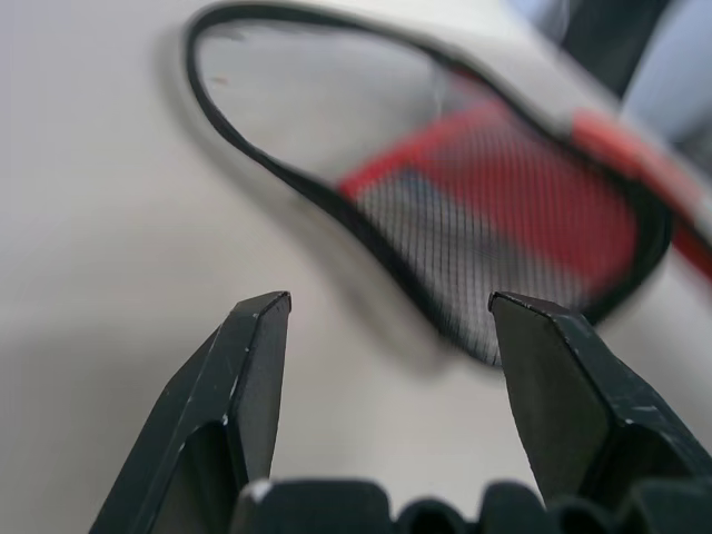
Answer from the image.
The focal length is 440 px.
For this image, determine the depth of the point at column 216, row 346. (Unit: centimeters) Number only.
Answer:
7.1
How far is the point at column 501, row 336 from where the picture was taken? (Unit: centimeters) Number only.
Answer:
10.1
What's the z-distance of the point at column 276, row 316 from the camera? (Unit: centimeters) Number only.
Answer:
8.7
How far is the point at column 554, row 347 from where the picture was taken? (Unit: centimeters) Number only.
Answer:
7.4
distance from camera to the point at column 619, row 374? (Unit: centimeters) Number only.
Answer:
6.6
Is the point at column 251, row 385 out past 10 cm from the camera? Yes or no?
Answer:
No
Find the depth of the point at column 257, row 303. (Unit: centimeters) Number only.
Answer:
8.6
